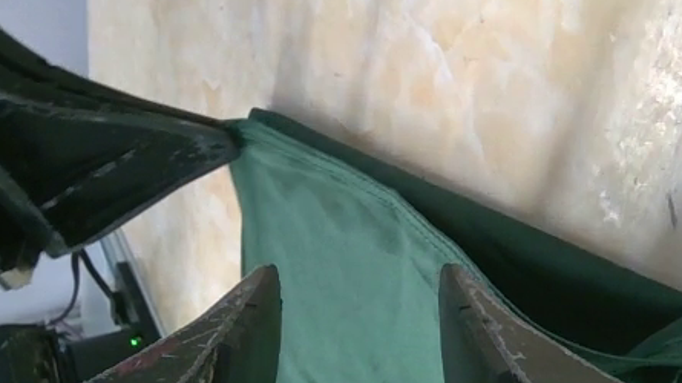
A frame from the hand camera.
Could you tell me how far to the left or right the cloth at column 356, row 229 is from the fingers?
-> 0.004 metres left.
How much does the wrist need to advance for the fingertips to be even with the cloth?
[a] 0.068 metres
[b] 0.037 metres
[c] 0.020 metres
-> a
